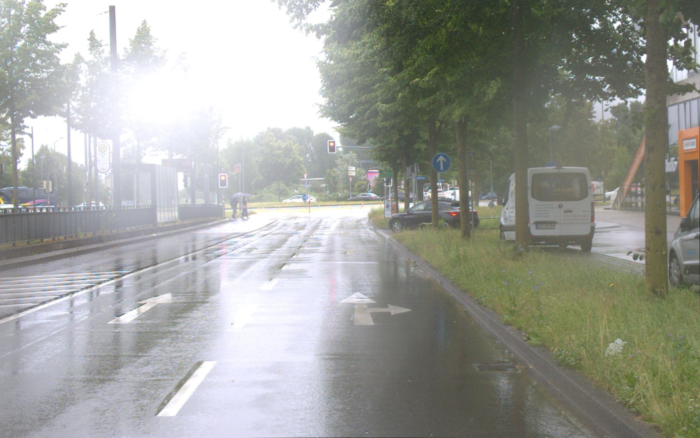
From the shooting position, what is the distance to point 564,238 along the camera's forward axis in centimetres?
3381

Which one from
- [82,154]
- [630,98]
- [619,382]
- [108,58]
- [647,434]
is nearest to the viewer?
[647,434]

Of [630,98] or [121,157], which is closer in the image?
[630,98]

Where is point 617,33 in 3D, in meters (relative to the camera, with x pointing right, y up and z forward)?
(5.43, 3.63, 25.17)

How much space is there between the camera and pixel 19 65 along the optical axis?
33071mm

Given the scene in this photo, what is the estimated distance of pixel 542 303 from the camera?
1454cm

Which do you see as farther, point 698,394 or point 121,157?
point 121,157

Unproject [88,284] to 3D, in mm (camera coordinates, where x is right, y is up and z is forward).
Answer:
(-4857, -1295, 23413)

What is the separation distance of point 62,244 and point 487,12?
15.8 metres

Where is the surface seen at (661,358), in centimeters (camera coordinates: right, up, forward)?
(228, -104, 906)

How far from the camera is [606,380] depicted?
955cm

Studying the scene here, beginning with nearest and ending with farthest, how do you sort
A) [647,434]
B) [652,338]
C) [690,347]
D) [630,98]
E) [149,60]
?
[647,434]
[690,347]
[652,338]
[630,98]
[149,60]

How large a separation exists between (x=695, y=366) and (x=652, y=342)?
164cm

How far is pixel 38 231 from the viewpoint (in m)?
31.9

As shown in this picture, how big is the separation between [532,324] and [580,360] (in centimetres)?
264

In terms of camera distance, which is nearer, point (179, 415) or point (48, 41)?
point (179, 415)

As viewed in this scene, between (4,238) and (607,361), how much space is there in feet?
70.5

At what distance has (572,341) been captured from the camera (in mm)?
10828

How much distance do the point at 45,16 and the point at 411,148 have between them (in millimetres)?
30573

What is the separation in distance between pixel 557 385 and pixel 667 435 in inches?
118

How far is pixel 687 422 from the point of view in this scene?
727 cm

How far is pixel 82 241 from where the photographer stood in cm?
3664

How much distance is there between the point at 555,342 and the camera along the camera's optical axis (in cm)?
1140
